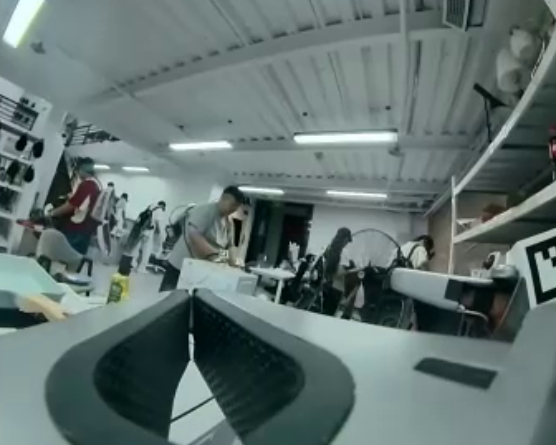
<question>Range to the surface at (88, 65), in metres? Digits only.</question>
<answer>2.168</answer>
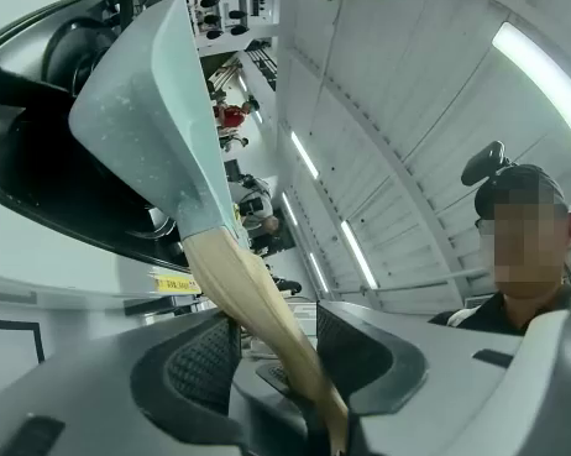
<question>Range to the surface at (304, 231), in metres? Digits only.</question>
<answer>4.990</answer>
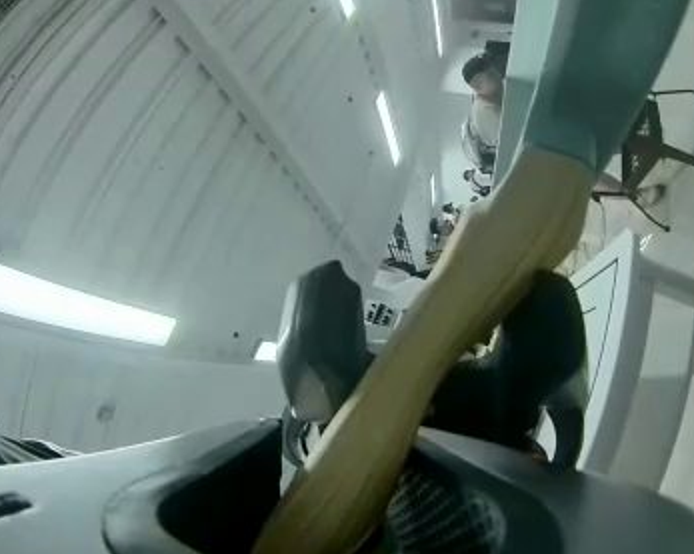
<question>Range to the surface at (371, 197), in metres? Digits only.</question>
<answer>4.627</answer>
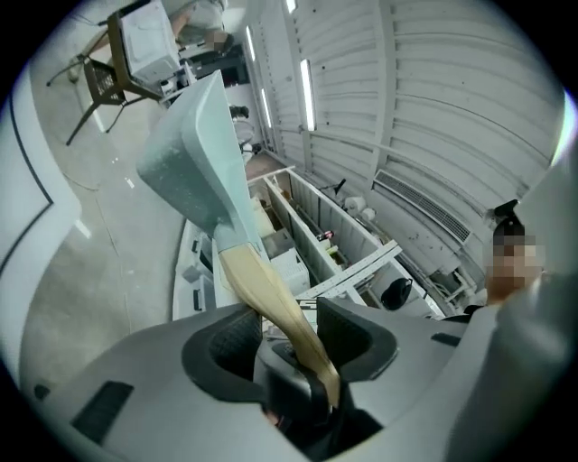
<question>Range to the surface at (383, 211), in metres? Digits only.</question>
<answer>1.620</answer>
